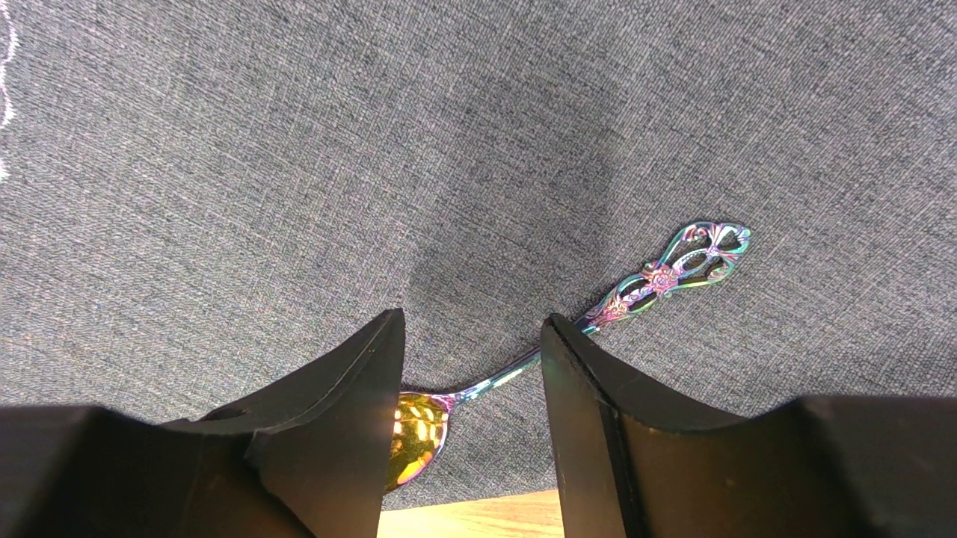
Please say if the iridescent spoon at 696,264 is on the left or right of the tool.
That's right.
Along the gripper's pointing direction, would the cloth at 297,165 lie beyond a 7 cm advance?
No
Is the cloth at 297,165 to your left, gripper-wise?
Yes
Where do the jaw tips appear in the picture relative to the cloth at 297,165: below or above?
In the picture, the jaw tips are below the cloth at 297,165.
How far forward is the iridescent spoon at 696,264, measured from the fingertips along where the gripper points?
Estimated 0.013 m.
